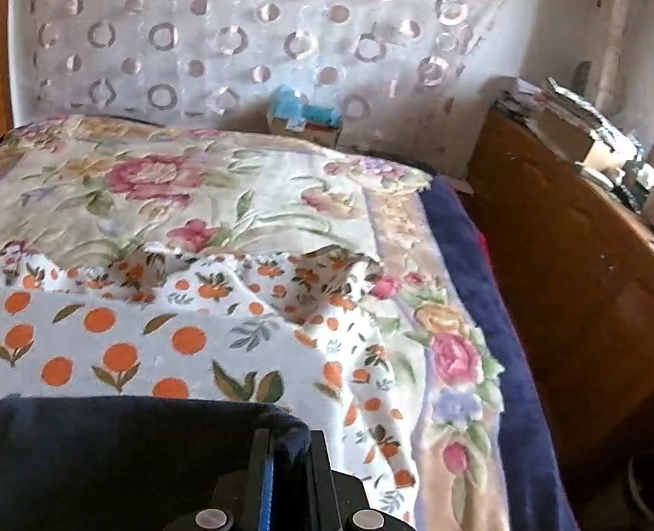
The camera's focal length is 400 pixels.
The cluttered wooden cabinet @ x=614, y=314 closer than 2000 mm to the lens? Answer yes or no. Yes.
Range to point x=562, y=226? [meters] 1.245 m or so.
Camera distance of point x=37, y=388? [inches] Point x=37, y=388 sits about 7.0 in away.
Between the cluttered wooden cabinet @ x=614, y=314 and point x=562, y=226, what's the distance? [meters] About 0.394 m apart.
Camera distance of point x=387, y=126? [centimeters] Roughly 182.6 cm from the viewpoint.
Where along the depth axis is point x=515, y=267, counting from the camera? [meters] Looks like 1.468 m.
